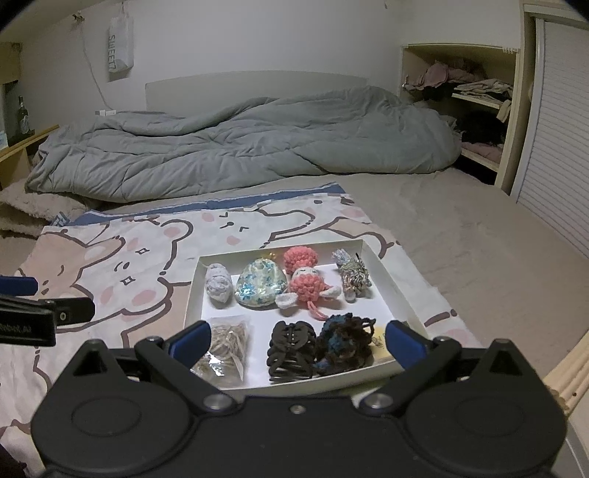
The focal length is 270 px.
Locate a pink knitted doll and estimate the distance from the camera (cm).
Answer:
(307, 281), 41.9 cm

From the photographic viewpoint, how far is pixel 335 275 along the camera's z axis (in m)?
0.50

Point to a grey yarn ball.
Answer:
(219,283)

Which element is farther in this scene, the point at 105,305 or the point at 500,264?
the point at 500,264

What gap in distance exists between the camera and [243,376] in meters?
0.33

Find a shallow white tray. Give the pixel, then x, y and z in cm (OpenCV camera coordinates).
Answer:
(383, 279), at (14.0, 4.2, 45.2)

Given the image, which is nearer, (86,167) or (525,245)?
(525,245)

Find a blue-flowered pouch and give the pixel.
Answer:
(261, 287)

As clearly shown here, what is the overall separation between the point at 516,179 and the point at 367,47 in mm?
1042

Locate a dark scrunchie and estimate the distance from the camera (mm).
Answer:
(344, 346), 299 mm

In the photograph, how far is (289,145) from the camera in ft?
3.02

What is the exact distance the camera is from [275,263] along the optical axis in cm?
50.7

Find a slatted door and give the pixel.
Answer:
(567, 154)

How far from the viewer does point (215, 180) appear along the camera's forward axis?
85.8 cm

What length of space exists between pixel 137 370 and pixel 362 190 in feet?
2.82

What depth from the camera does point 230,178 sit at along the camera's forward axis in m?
0.87

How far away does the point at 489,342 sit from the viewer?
14.55 inches

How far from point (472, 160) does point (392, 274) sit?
0.95m

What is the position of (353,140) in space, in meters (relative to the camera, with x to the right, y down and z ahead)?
(0.208, -0.454, 1.001)

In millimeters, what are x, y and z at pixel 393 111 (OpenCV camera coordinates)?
(438, -684, 1121)

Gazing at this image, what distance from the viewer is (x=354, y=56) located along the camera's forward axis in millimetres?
1184

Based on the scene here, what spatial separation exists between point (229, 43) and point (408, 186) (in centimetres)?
109.2

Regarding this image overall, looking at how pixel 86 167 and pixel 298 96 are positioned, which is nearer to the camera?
pixel 86 167
